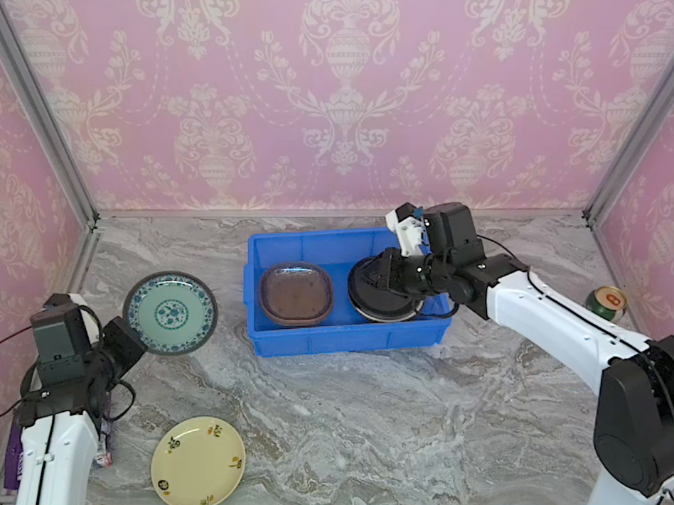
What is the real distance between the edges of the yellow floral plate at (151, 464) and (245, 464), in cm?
15.4
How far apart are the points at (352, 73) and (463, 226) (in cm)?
43.8
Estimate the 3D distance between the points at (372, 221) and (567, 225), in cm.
44.7
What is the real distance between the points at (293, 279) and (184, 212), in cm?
36.1
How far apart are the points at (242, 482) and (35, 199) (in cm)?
68.8
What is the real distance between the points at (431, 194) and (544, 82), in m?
0.338
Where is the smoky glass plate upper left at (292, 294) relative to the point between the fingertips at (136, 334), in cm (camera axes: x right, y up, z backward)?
24.1, 5.1, -21.5
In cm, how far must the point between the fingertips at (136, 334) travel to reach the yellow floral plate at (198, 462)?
23.6
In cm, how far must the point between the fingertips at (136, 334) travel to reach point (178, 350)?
7.1
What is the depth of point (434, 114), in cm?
106.6
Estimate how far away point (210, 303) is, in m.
0.898
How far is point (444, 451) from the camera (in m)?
0.884
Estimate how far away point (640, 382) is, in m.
0.479
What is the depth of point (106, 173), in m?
1.186
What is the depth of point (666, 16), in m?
0.911
